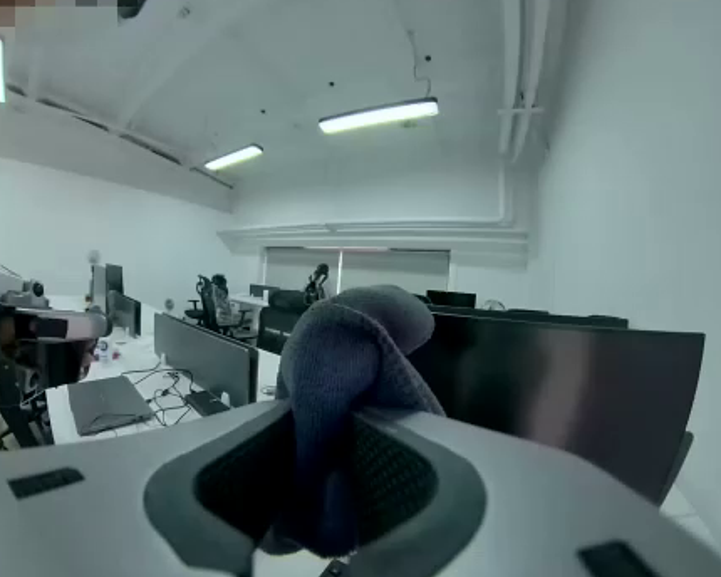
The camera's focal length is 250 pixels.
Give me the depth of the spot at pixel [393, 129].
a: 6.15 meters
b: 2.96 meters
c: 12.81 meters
b

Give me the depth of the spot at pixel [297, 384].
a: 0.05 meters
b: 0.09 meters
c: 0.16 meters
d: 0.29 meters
b

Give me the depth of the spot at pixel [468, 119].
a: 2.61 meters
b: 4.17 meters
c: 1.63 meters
a

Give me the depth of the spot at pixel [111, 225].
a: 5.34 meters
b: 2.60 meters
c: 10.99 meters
b

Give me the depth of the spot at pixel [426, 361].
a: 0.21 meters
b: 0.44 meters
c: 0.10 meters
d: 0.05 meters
b

